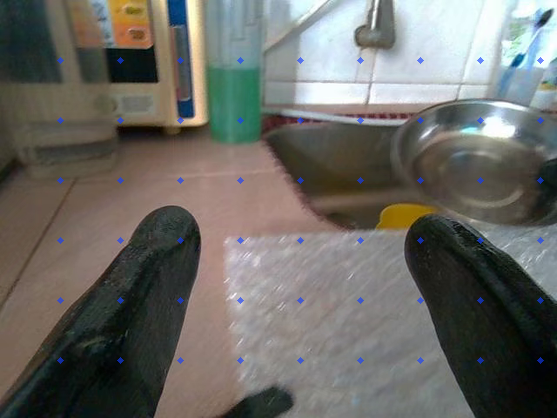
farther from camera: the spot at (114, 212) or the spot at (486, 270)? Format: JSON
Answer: {"estimate": "spot at (114, 212)"}
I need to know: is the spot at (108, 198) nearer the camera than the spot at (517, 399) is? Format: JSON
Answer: {"estimate": false}
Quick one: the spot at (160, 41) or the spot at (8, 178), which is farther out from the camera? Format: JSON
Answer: {"estimate": "spot at (160, 41)"}
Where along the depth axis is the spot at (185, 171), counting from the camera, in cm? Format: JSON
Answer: {"estimate_cm": 33.0}
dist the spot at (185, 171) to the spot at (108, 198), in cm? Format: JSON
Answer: {"estimate_cm": 7.6}
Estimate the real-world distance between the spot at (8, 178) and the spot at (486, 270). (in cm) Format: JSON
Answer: {"estimate_cm": 35.0}
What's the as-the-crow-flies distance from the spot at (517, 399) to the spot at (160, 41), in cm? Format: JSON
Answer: {"estimate_cm": 37.7}
